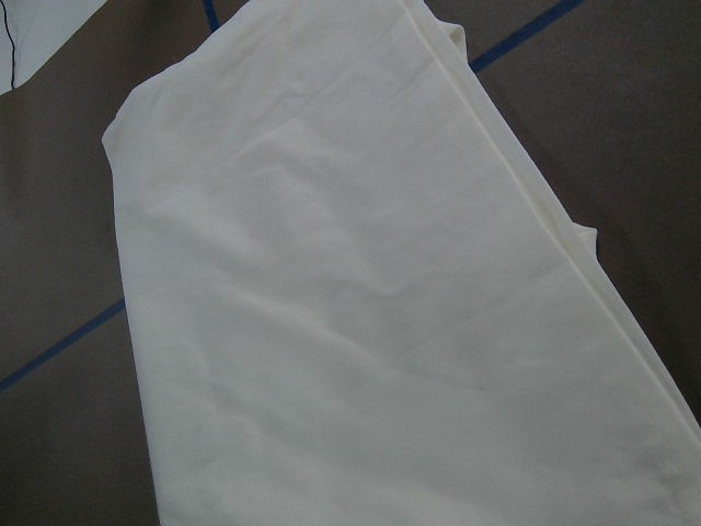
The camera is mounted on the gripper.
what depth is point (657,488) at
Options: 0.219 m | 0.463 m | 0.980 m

0.219 m

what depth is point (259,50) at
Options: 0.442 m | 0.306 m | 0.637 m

0.442 m

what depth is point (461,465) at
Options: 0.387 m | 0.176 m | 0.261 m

0.261 m

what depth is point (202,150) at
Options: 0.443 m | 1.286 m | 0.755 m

0.443 m

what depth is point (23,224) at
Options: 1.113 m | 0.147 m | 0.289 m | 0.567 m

0.567 m

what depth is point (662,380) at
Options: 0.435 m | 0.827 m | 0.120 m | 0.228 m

0.228 m

